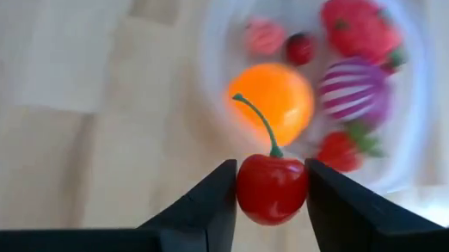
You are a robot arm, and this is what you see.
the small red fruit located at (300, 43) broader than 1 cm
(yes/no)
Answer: Yes.
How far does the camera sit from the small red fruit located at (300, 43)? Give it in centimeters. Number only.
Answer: 20.5
